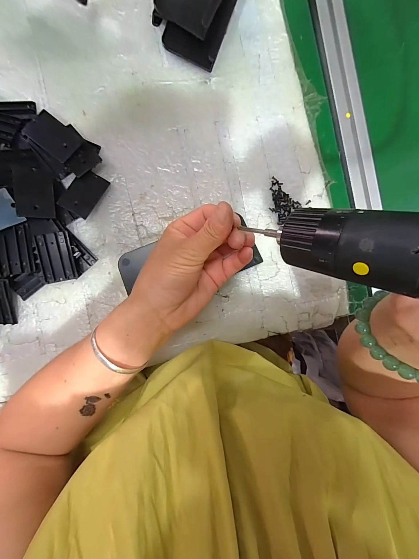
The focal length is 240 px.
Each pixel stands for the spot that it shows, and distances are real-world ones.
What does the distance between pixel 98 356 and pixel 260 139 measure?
12.48 inches

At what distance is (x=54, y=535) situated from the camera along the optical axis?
137 mm

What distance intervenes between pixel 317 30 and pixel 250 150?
207mm

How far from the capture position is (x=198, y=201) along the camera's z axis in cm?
31.2

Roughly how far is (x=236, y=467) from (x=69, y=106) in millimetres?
405

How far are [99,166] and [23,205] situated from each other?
3.73 inches

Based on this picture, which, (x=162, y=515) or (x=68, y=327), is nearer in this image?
(x=162, y=515)

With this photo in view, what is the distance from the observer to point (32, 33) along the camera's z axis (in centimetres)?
29.5

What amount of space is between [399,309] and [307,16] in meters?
0.44

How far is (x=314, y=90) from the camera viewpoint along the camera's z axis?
0.34m

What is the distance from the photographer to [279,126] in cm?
32.2

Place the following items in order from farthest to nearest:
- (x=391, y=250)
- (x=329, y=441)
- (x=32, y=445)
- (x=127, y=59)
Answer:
1. (x=127, y=59)
2. (x=32, y=445)
3. (x=329, y=441)
4. (x=391, y=250)

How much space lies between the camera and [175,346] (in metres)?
0.30

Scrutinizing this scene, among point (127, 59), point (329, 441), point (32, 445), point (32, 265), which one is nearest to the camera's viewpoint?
point (329, 441)

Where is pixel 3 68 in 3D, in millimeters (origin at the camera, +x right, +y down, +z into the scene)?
(-249, -254, 291)

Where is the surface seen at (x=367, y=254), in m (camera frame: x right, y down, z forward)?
(0.066, -0.010, 0.101)

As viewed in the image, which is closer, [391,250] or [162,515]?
[391,250]

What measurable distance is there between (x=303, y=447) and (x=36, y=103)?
17.28 inches

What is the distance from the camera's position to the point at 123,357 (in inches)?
7.95

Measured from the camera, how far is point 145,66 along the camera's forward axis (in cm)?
30.8

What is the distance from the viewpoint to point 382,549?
0.374 feet

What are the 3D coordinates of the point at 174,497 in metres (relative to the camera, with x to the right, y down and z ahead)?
(-0.021, 0.129, 0.143)

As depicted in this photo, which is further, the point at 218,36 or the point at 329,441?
the point at 218,36
